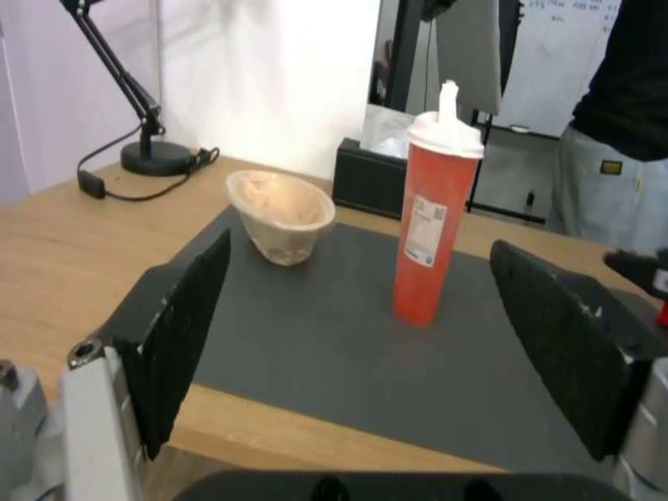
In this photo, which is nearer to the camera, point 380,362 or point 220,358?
point 220,358

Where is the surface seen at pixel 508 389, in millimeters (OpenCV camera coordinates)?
(187, 111, 356)

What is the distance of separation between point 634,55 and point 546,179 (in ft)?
6.98

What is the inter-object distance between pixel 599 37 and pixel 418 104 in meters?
1.34

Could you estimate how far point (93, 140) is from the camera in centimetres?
89.7

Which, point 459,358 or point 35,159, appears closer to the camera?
point 459,358

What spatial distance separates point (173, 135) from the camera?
35.59 inches

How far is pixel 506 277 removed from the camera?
119 millimetres

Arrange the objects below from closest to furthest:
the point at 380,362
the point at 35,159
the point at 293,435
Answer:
1. the point at 293,435
2. the point at 380,362
3. the point at 35,159

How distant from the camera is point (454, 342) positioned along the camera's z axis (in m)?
0.41

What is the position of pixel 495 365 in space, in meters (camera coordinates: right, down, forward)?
(0.187, 0.099, 0.384)

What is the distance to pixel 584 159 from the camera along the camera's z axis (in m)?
1.06

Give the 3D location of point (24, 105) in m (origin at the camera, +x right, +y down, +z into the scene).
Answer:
(-0.817, -0.289, 0.891)

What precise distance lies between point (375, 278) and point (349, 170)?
0.26 meters

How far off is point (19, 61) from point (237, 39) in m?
0.57

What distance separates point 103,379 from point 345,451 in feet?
0.75

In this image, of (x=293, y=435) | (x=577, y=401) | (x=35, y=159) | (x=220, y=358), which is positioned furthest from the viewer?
(x=35, y=159)

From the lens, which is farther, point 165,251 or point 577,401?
point 165,251

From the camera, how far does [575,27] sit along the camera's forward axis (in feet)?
8.23

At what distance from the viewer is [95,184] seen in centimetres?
55.7

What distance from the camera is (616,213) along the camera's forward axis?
1010 mm

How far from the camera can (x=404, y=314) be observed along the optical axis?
0.42 meters

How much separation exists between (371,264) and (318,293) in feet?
0.41
